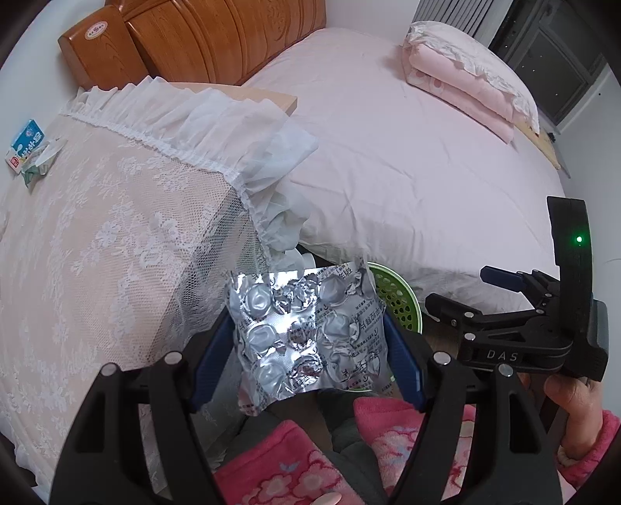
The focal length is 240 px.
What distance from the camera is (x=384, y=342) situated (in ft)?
0.327

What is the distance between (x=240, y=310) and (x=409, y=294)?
44.3 cm

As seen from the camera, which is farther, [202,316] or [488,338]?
[202,316]

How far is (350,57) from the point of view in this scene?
84.1cm

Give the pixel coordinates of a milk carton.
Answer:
(25, 150)

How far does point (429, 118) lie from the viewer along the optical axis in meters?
0.728

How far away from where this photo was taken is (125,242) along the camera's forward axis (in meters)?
0.163

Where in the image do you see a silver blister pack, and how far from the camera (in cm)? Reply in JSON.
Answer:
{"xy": [306, 329], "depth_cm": 10.3}

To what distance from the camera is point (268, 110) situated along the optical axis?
202 millimetres

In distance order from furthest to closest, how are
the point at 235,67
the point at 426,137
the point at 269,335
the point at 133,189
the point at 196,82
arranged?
the point at 426,137 → the point at 235,67 → the point at 196,82 → the point at 133,189 → the point at 269,335

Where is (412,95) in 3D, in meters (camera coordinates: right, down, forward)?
(0.446, -0.664, 0.774)

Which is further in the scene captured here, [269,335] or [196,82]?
[196,82]

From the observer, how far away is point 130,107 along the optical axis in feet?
0.691

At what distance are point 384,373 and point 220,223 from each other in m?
0.161

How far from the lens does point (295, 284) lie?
0.109 metres

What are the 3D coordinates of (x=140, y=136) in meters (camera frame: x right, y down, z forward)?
(-0.188, -0.132, 0.199)

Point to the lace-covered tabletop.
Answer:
(96, 240)

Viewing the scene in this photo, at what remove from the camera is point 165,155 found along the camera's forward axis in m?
0.192

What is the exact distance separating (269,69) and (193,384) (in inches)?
40.42

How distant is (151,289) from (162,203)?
74mm
